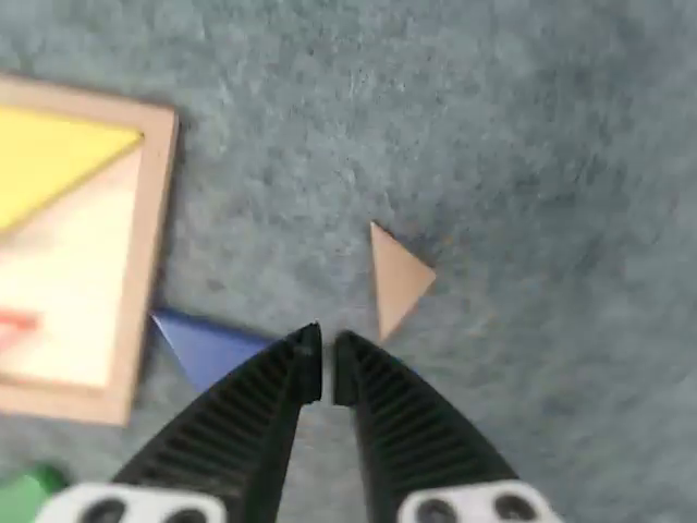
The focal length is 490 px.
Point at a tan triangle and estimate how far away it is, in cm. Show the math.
Pixel: (399, 278)
Edge pixels: (375, 281), (436, 275)
Span in the image = sqrt((436 - 375)^2 + (281 - 275)^2) = 61 px
Physical span: about 2.5 cm
Distance = focal length * physical span / span in the image = 490 * 2.5 / 61 = 20.1 cm
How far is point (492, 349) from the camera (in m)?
0.213
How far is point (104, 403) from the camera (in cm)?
18.9
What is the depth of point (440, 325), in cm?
20.9
